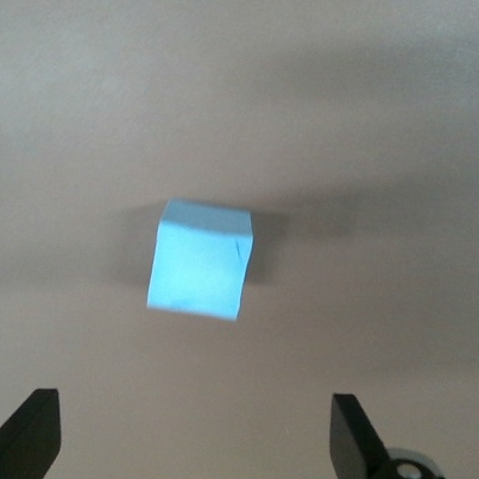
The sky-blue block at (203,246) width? 5.9 cm.
